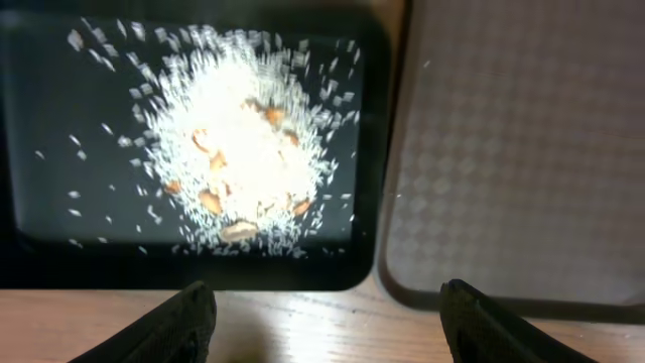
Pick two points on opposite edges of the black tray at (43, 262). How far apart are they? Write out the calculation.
True span: about 26.5 cm
Edges: (7, 143), (385, 146)
Span in pixels = sqrt((385 - 7)^2 + (146 - 143)^2) = 378 px
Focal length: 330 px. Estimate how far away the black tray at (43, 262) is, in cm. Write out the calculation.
Distance from the camera = focal length * true span / span in pixels = 330 * 26.5 / 378 = 23.1 cm
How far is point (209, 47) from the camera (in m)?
0.23
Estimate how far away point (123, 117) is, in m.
0.23
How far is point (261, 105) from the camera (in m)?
0.24
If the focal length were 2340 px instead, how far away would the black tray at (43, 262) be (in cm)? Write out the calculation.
Distance from the camera = focal length * true span / span in pixels = 2340 * 26.5 / 378 = 164.0 cm
